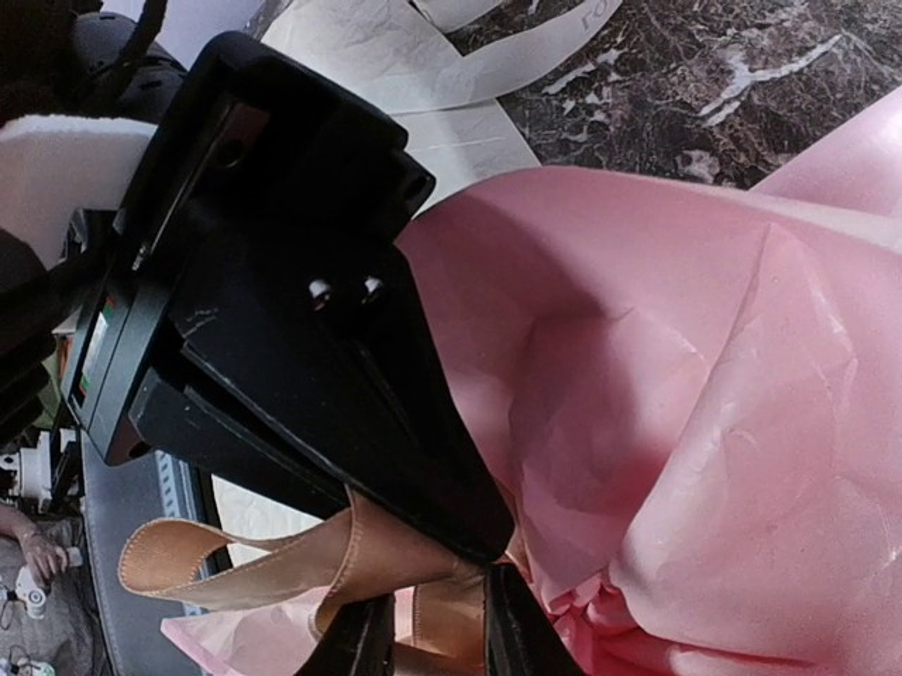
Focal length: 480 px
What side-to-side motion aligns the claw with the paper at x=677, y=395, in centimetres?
right: 4.9

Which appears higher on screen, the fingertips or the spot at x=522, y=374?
the spot at x=522, y=374

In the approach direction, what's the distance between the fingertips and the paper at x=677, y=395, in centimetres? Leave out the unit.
1.5

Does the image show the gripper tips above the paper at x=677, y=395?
no

